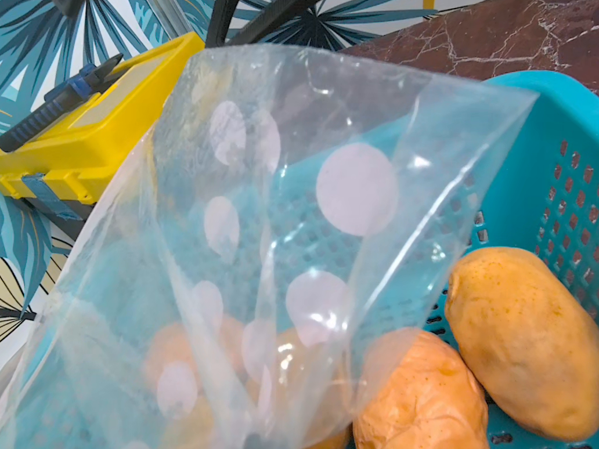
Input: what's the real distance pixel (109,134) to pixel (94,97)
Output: I get 0.133 metres.
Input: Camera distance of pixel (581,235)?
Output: Somewhere near 0.200 metres.
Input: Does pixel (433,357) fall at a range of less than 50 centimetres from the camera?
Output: yes
